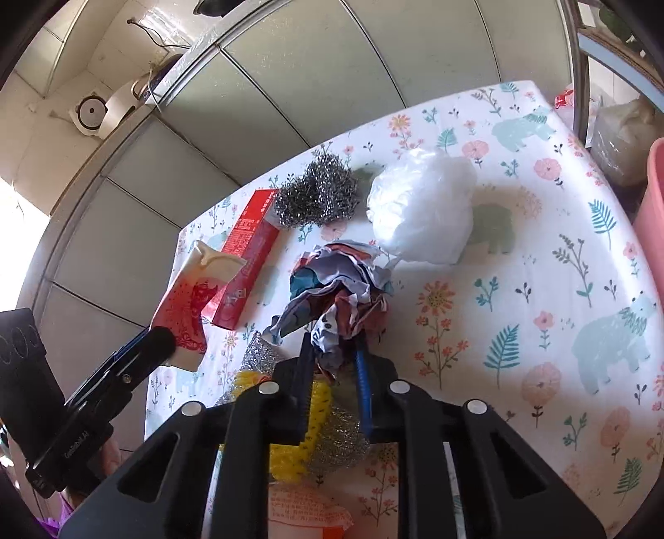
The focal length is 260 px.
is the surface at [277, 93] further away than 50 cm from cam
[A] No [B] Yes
[B] Yes

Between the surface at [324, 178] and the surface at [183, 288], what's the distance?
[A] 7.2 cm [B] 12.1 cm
[B] 12.1 cm

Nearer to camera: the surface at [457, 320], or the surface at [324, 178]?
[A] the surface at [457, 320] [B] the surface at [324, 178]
[A] the surface at [457, 320]

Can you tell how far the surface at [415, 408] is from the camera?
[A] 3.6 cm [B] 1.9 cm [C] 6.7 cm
[C] 6.7 cm

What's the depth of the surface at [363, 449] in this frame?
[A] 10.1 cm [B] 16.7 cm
[A] 10.1 cm

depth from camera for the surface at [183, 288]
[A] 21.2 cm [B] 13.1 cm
[B] 13.1 cm

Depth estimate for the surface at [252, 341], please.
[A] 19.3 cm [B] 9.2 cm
[A] 19.3 cm

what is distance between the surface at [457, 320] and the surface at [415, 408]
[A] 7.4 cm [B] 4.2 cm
[A] 7.4 cm

